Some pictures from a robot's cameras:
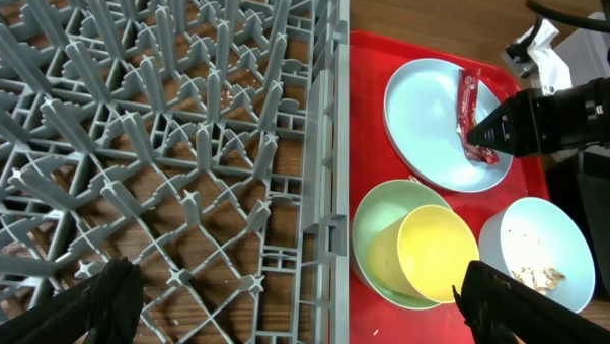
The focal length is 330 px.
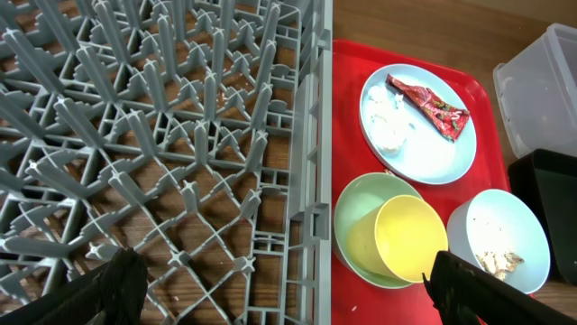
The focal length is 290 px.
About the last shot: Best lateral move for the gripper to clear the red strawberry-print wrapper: left.
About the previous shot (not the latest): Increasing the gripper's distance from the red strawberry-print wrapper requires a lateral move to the left.
